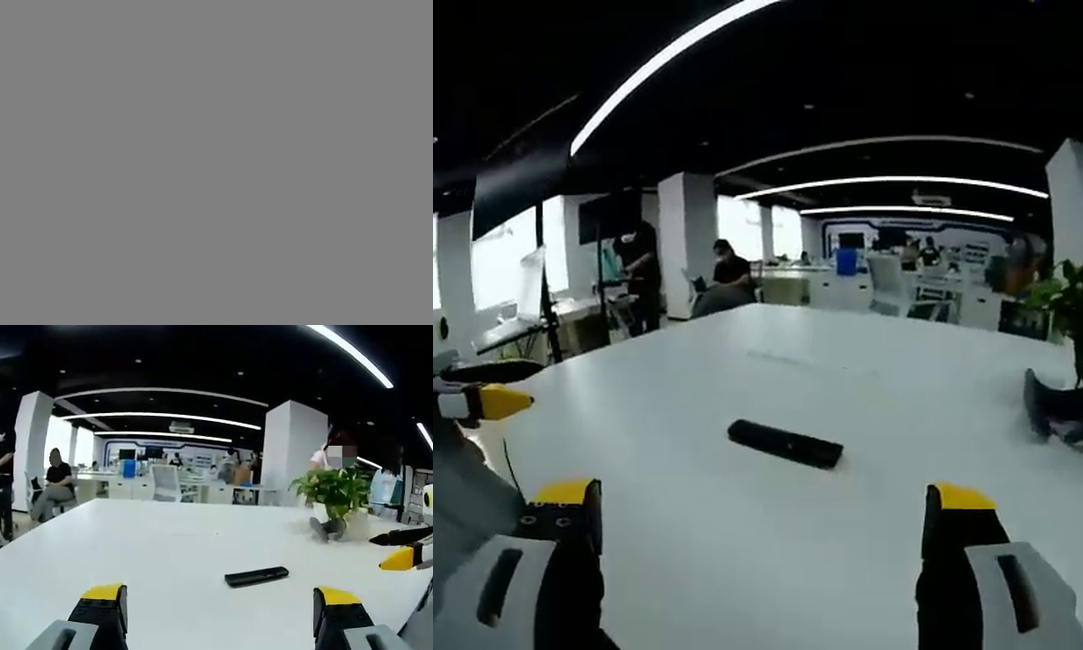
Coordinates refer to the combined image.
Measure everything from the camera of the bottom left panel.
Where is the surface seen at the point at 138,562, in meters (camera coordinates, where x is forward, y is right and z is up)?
(0.392, -0.188, -0.177)

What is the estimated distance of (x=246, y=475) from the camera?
325.4 cm

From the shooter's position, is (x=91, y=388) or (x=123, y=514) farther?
(x=91, y=388)

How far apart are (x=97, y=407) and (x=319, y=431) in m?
5.356

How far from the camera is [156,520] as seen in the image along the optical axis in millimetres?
755

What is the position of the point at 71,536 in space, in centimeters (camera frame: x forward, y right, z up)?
(44.6, -47.0, -14.8)

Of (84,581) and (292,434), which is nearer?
(84,581)

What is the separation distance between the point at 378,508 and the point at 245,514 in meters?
1.384

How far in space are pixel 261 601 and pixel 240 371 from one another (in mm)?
2985

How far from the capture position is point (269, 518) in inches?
37.53

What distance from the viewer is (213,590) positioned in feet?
1.054

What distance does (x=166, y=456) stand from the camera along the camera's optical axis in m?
5.420

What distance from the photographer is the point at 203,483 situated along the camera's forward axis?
9.999 feet

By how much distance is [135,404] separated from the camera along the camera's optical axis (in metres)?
4.039

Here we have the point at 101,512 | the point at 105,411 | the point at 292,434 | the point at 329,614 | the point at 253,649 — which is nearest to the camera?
the point at 329,614

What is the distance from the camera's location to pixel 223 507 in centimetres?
113.7

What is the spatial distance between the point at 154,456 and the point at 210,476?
102.27 inches

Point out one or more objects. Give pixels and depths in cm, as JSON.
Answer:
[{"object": "remote control", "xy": [257, 576], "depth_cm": 36.0}, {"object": "smooth counter", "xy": [151, 559], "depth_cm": 41.5}]
